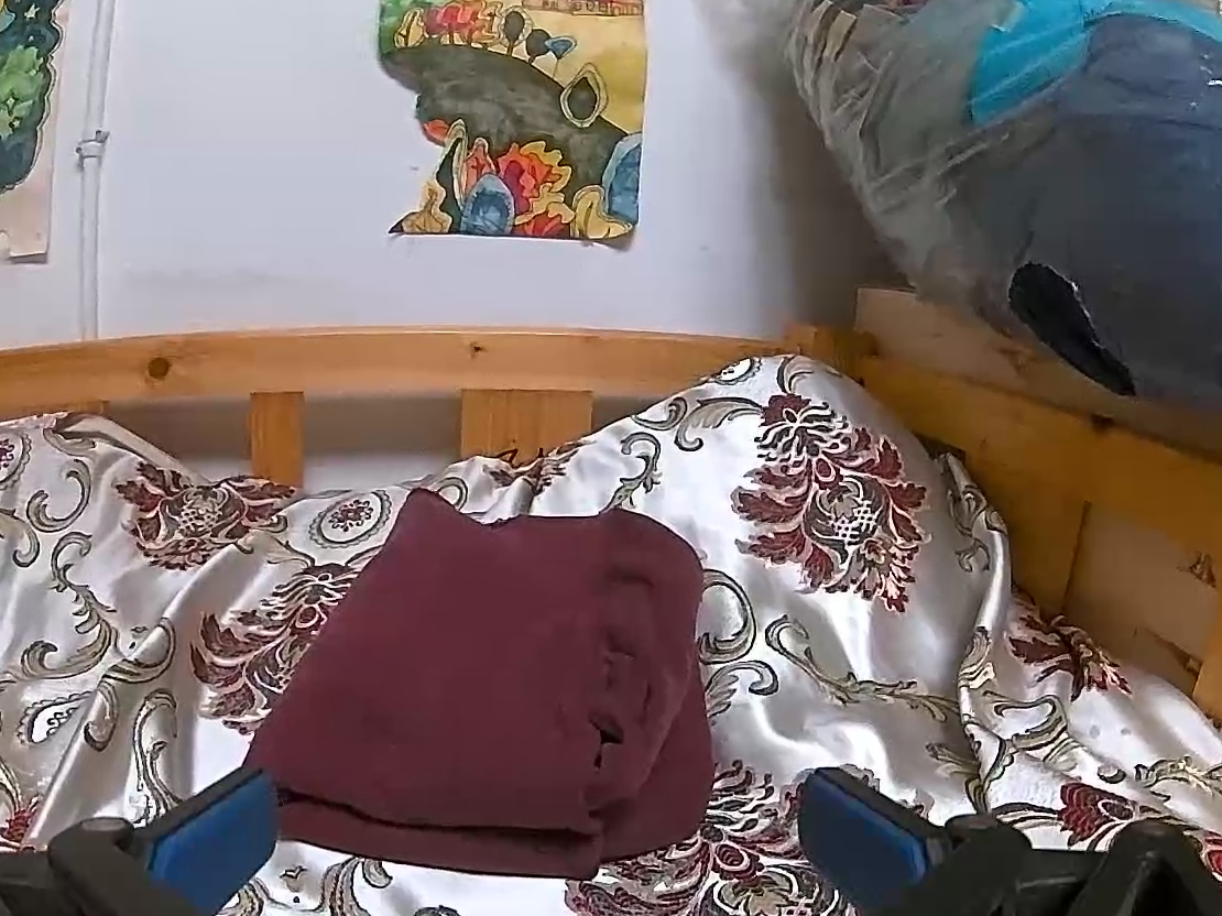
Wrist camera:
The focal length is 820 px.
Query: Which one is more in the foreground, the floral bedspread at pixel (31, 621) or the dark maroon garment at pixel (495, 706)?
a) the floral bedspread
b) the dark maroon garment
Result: b) the dark maroon garment
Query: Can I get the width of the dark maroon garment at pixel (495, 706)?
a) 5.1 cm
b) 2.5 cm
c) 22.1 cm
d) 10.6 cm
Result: c) 22.1 cm
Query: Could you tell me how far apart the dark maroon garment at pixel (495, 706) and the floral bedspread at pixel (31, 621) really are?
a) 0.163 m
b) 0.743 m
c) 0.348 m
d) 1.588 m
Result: c) 0.348 m
